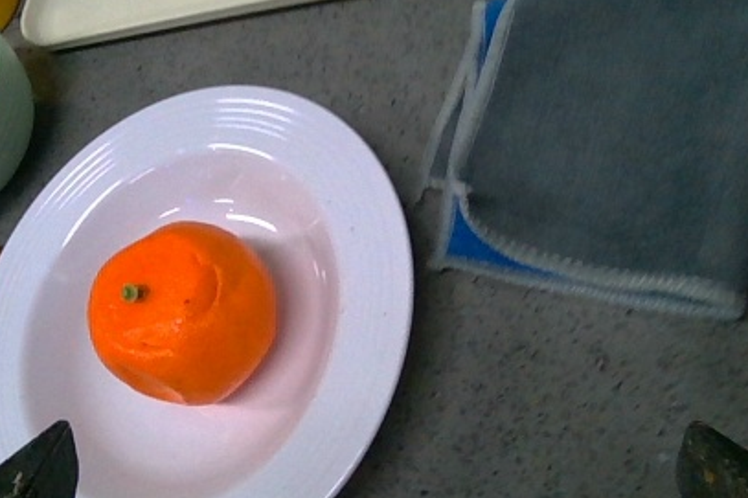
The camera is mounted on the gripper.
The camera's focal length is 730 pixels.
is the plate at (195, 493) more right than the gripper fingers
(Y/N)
N
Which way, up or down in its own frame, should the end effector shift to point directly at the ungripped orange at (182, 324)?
down
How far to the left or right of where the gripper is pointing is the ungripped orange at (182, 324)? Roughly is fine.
2 inches to the left
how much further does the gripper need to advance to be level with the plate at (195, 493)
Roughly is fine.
about 5 inches
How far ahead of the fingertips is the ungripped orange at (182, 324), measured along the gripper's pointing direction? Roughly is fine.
about 6 inches
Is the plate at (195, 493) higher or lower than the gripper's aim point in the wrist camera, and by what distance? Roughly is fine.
6 inches down
